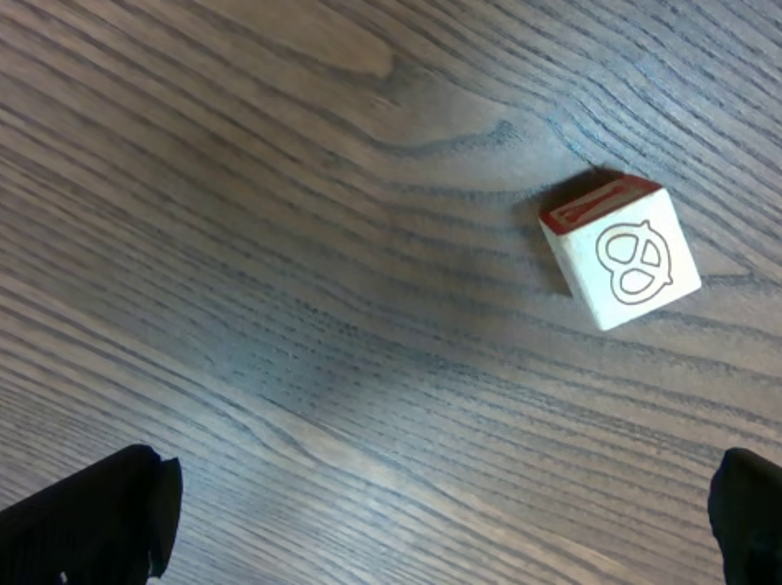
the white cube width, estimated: 3.1 cm.
